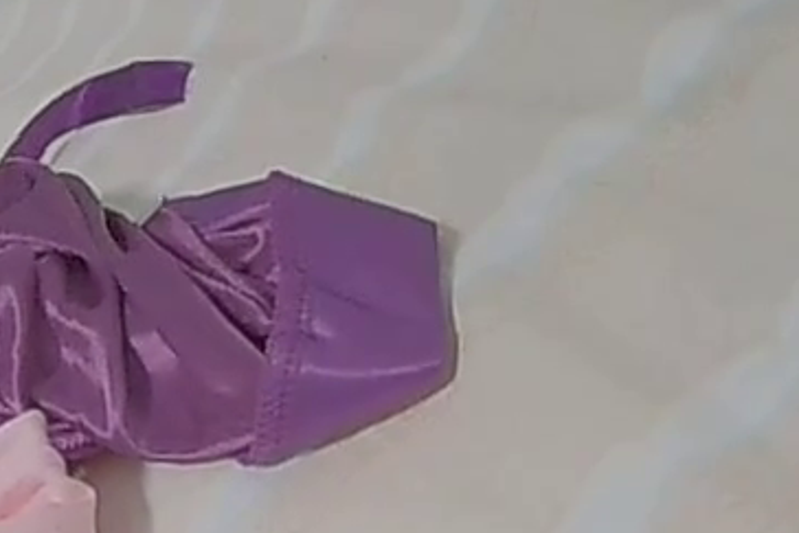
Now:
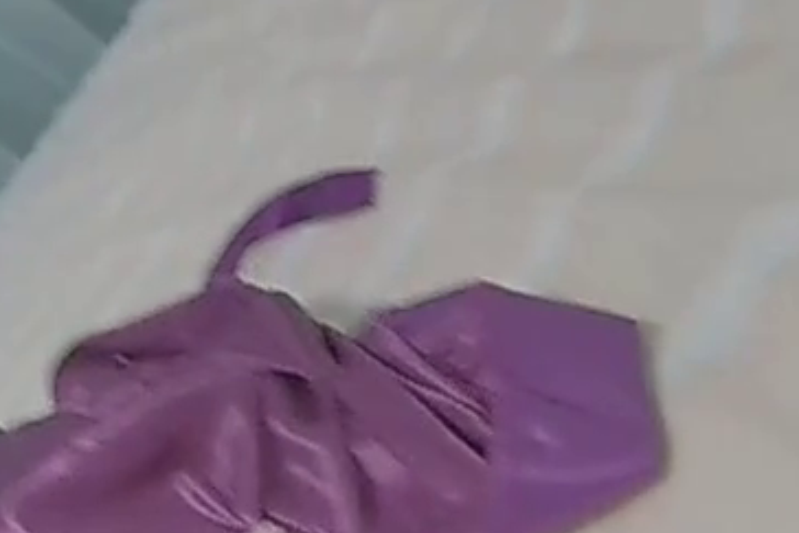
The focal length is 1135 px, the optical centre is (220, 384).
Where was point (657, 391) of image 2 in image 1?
[448, 293]
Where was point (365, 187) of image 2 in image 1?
[176, 81]
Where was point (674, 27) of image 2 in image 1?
out of view
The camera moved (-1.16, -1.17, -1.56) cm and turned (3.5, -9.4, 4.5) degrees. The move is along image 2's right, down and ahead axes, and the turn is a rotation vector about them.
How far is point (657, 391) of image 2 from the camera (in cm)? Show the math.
In image 1: (448, 293)
Lens distortion: too large to triangulate
Depth by eye ≈ 24.8 cm
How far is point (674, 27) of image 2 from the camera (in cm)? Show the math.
In image 1: out of view, so can't triangulate
Depth by eye ≈ 31.8 cm
